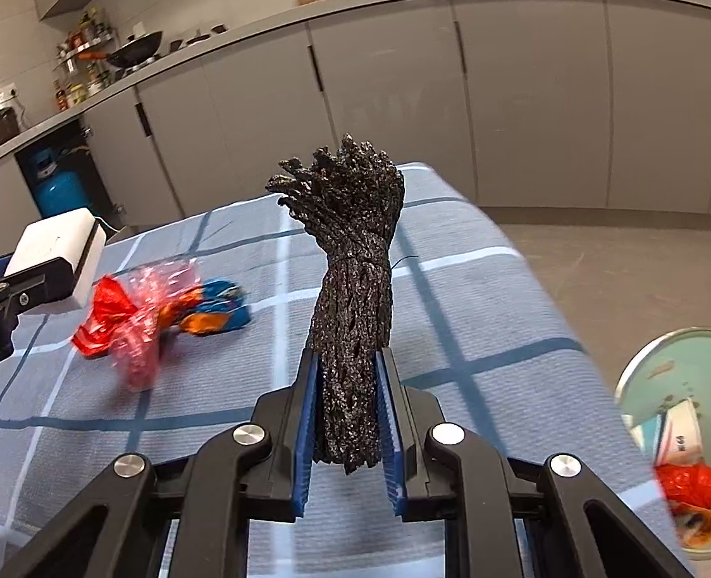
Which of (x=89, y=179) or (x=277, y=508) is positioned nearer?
(x=277, y=508)

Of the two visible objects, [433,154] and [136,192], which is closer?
[433,154]

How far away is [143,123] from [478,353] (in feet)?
5.292

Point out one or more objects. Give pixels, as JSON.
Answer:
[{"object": "pale green trash bin", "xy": [708, 437]}]

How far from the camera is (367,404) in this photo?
113 mm

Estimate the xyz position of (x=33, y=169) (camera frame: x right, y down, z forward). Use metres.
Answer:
(-1.535, -0.545, 1.326)

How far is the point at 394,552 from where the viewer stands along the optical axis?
0.137 m

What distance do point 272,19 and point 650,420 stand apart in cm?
126.2

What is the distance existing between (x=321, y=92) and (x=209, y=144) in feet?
1.667

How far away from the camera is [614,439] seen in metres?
0.149

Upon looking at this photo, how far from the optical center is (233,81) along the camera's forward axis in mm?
1118

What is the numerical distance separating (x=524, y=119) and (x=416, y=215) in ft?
2.665

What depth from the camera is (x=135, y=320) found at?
0.829 feet

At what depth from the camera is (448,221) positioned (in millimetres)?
336

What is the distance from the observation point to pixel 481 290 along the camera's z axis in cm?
25.7

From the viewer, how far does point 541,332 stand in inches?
8.52

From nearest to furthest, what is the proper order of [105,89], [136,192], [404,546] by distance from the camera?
[404,546] → [105,89] → [136,192]

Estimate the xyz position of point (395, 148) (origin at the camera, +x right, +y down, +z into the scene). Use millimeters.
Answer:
(123, -421, 1120)
